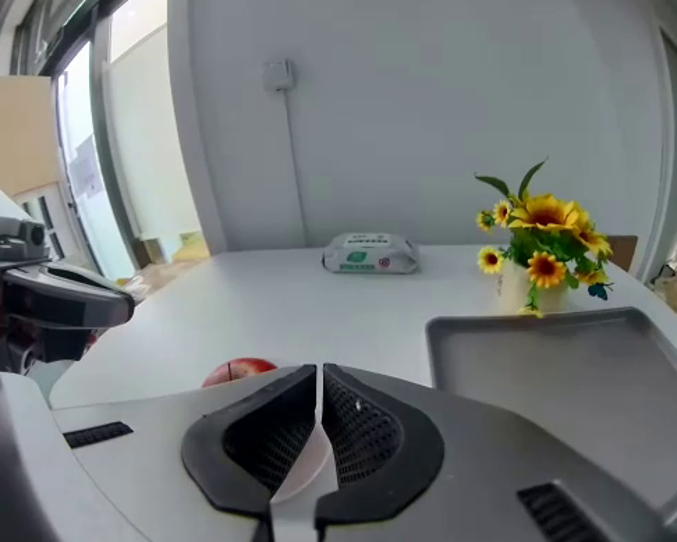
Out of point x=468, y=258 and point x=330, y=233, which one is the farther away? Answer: The more distant is point x=330, y=233.
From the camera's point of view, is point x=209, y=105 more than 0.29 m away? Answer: Yep.
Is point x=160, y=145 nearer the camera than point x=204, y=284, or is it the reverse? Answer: I'd say point x=204, y=284.
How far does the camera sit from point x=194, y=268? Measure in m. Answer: I'd say 0.546 m.
